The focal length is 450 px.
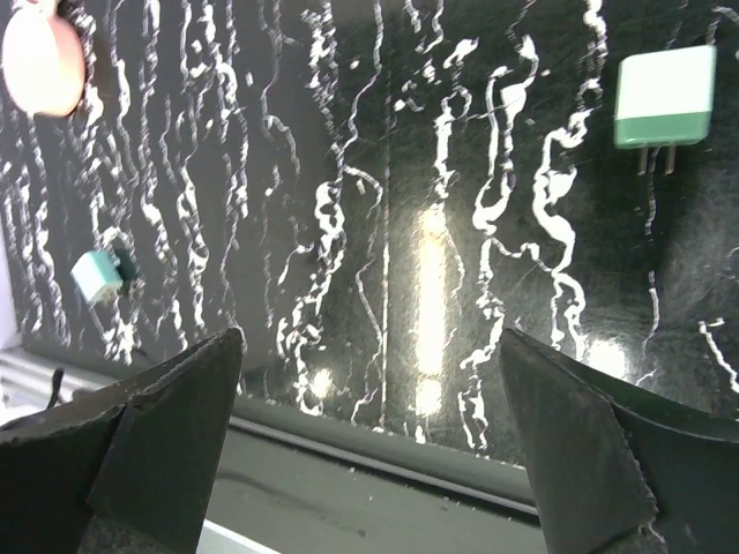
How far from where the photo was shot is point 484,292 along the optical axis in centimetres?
31.5

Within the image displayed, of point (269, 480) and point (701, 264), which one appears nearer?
point (701, 264)

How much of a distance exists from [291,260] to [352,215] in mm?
73

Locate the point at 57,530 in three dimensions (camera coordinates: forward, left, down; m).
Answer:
(0.067, 0.047, 0.037)

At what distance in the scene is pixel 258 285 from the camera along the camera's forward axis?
41.2 cm

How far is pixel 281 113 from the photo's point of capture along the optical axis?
0.369 meters

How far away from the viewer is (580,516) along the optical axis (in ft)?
0.300

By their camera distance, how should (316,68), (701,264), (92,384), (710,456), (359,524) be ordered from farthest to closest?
(92,384)
(359,524)
(316,68)
(701,264)
(710,456)

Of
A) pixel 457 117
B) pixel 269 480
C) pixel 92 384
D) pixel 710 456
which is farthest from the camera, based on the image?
pixel 92 384

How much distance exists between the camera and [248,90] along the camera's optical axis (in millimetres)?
381

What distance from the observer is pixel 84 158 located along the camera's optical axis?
0.502 m

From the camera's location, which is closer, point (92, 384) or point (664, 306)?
point (664, 306)

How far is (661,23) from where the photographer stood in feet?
0.804

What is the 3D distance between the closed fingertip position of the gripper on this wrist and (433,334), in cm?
19.6

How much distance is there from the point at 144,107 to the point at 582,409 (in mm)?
486

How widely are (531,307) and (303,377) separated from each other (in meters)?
0.210

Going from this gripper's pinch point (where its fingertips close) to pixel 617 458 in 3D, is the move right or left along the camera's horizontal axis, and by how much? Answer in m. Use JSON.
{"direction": "right", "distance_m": 0.044}

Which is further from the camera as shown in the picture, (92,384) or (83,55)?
(92,384)

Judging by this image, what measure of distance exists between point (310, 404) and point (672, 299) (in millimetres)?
291

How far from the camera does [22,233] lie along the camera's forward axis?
1.934 feet

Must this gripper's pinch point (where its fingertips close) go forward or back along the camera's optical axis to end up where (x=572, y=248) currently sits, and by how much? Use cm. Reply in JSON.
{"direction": "forward", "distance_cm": 13.5}

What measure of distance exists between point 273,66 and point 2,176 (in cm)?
46.3

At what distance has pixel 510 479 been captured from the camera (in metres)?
0.332

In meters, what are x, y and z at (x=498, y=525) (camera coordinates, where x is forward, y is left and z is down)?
(0.337, -0.093, 0.183)

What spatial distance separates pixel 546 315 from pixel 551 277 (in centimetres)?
2.6

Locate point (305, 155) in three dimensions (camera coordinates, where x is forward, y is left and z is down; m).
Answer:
(0.365, 0.055, -0.102)

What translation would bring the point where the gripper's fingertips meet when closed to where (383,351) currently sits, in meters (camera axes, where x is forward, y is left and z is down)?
(0.212, -0.010, 0.036)
